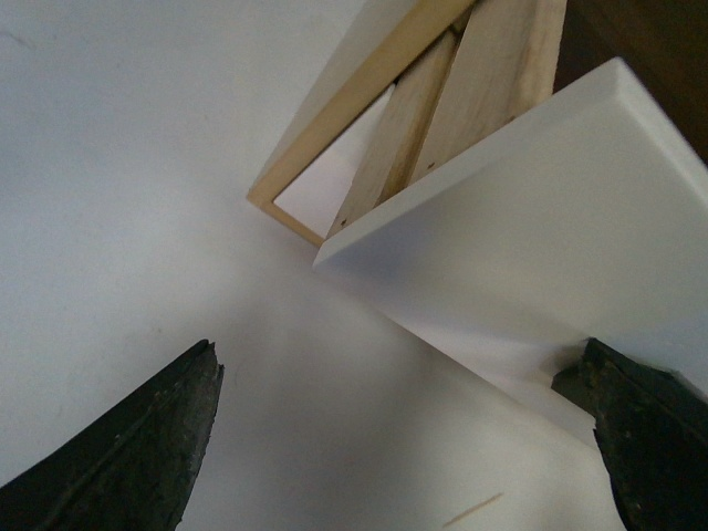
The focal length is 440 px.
Where along the depth axis is the surface at (63, 272), counting from the camera? Use centimetres.
18.4

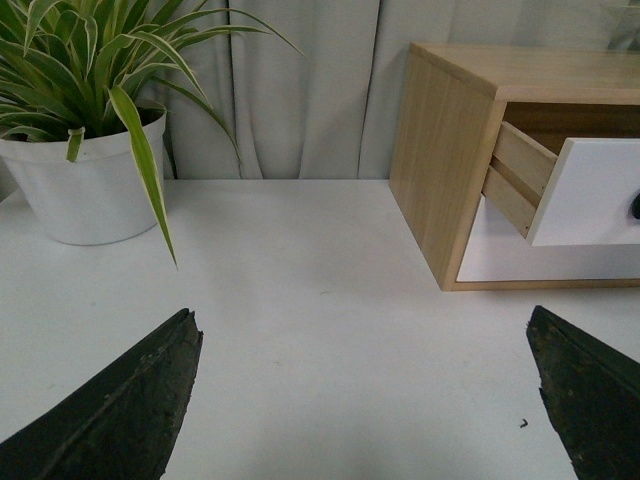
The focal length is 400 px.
Where along the depth axis is the surface at (92, 59), counting from the camera? Use centimetres.
32.9

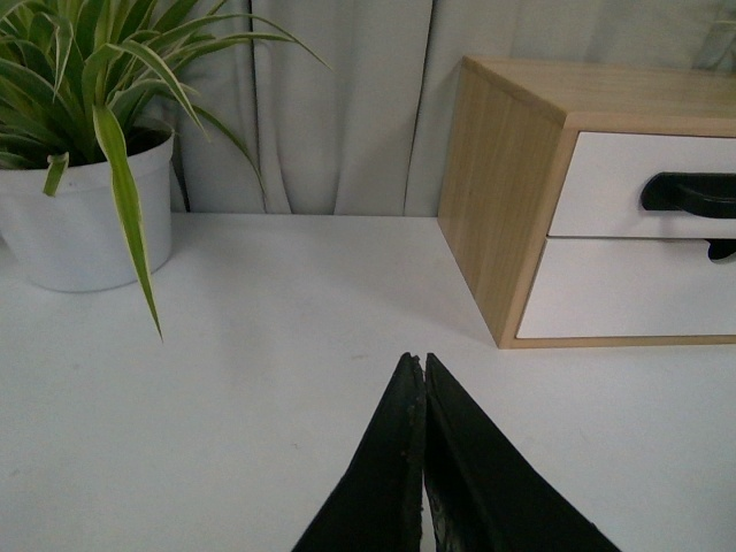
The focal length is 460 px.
Where along the depth axis is the surface at (214, 75), counting from the camera? Use centimetres.
51.7

